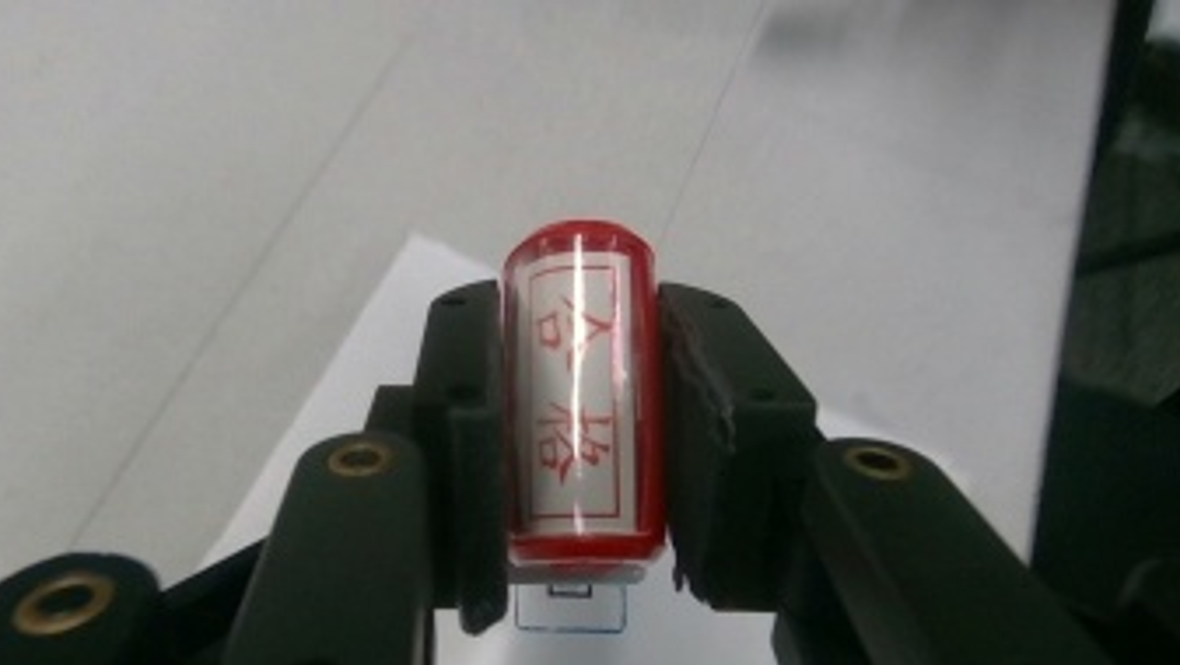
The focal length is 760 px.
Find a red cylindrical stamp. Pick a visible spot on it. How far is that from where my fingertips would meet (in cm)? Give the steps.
Where the fingertips would meet: pixel (558, 387), depth ≈ 10.8 cm
Red cylindrical stamp: pixel (579, 271), depth ≈ 10.5 cm
Ahead = object depth - fingertip depth = 10.5 - 10.8 = -0.3 cm
Right of the fingertips ≈ 0.3 cm
Down from the fingertips ≈ -1.6 cm
Total distance = sqrt(ahead^2 + right^2 + down^2) = sqrt((-0.3)^2 + 0.3^2 + (-1.6)^2) = 1.7 cm
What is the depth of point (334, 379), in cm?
18.1
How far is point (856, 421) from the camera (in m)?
0.189
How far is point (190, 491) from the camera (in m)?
0.171
